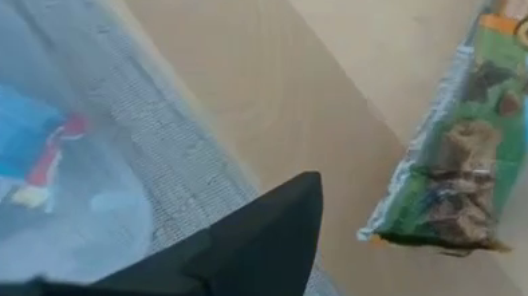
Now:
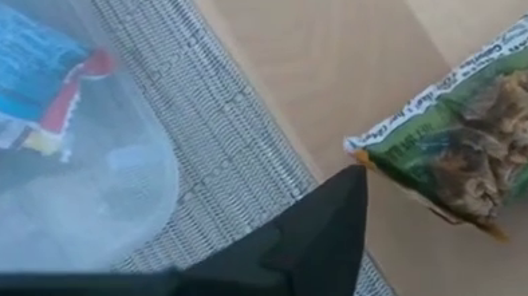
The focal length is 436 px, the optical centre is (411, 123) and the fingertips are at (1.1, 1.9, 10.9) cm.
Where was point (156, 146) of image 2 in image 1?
[130, 191]
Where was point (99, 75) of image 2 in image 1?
[77, 135]
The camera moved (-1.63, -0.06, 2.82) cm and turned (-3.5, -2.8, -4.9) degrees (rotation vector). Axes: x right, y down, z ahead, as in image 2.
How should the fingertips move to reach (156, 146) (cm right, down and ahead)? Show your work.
Same point in image 1: (130, 191)
Lens distortion: small
With the camera's turn undone = (130, 191) rotated by (3.5, 2.8, 4.9) degrees = (157, 140)
Parallax in y = 140 - 146 = -6 px, too small to triangulate
Estimated depth: about 13.4 cm
Right of the camera = (x - centre x) * depth / focal length = (156 - 411) * 13.4 / 436 = -7.8 cm
Down from the camera = (y - centre y) * depth / focal length = (146 - 123) * 13.4 / 436 = 0.7 cm
From the fingertips = (right, down, depth) - fingertips = (-7.8, 0.7, 13.4) - (1.1, 1.9, 10.9) = (-8.9, -1.2, 2.5) cm
Would the fingertips close on that exact spot? no
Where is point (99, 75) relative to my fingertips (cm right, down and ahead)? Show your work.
Same point in image 1: (77, 135)
Lens distortion: small
With the camera's turn undone = (77, 135) rotated by (3.5, 2.8, 4.9) degrees = (110, 82)
Parallax in x = 110 - 99 = 11 px
Pixels from centre = 110 - 411 = -301 px
Depth = (focal length * move right - pixels from centre * move ahead) / parallax = (436 * (-1.63) - (-301) * 2.82) / 11 = (-710.68 - (-848.82)) / 11 = 138.14 / 11 = 12.6 cm
Right of the camera: about -9.2 cm
Down from the camera: about -1.4 cm
From the fingertips = (right, down, depth) - fingertips = (-9.2, -1.4, 12.6) - (1.1, 1.9, 10.9) = (-10.3, -3.3, 1.7) cm
Would the fingertips close on that exact spot? no
